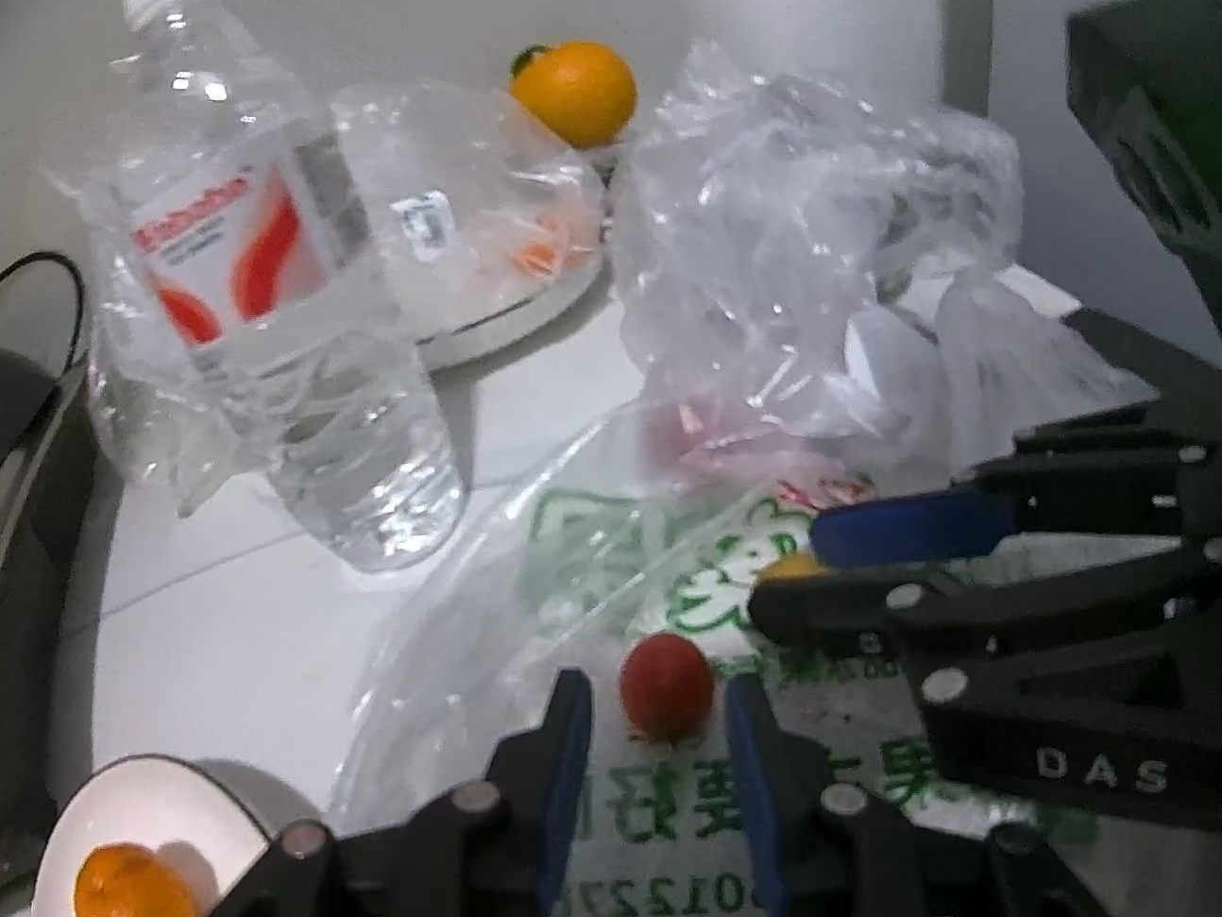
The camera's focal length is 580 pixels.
1. how far away is the white plate at [219, 833] from the red tomato at [665, 675]
Use cm. Roughly is fine. Answer in a sentence.
The red tomato at [665, 675] and the white plate at [219, 833] sit about 14cm from each other.
2. what is distance of the white plate at [219, 833] to the camera
Use cm. Roughly is fine. Answer in a sentence.
The white plate at [219, 833] has a depth from the camera of 12cm.
